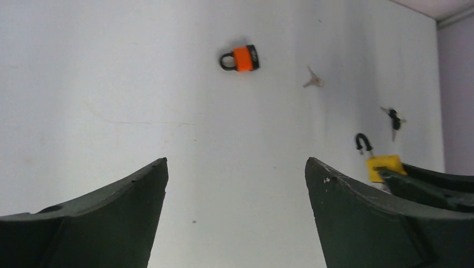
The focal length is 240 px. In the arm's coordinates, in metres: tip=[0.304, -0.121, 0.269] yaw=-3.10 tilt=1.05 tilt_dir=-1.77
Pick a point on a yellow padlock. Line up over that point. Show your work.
Yellow padlock: at (379, 162)
Spot straight below the gripper: (177, 165)
Error right in the picture ≈ 0.279 m
Error up in the picture ≈ 0.002 m
Picture right, in the arm's axes = (cos(yaw), sin(yaw)) = (cos(-3.10), sin(-3.10)) = (-0.999, -0.042)
Picture up, in the arm's axes = (-sin(yaw), cos(yaw)) = (0.042, -0.999)
Move = error right × picture right + error up × picture up = 0.279 × (-0.999, -0.042) + 0.002 × (0.042, -0.999) = (-0.279, -0.014) m
Target = tip + move = (0.304, -0.121) + (-0.279, -0.014) = (0.025, -0.135) m
Length of the move = √((-0.279)² + (-0.014)²) = 0.279 m
Lined up to begin with (within 0.02 m)? 0.279 ≥ 0.02, so no
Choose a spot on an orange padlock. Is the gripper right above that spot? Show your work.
Orange padlock: at (244, 54)
Spot straight below the gripper: (177, 165)
Error right in the picture ≈ 0.109 m
Error up in the picture ≈ 0.198 m
Picture right, in the arm's axes = (cos(yaw), sin(yaw)) = (cos(-3.10), sin(-3.10)) = (-0.999, -0.042)
Picture up, in the arm's axes = (-sin(yaw), cos(yaw)) = (0.042, -0.999)
Move = error right × picture right + error up × picture up = 0.109 × (-0.999, -0.042) + 0.198 × (0.042, -0.999) = (-0.101, -0.202) m
Target = tip + move = (0.304, -0.121) + (-0.101, -0.202) = (0.203, -0.323) m
Length of the move = √((-0.101)² + (-0.202)²) = 0.226 m
Lined up (within 0.02 m)? 0.226 ≥ 0.02, so no
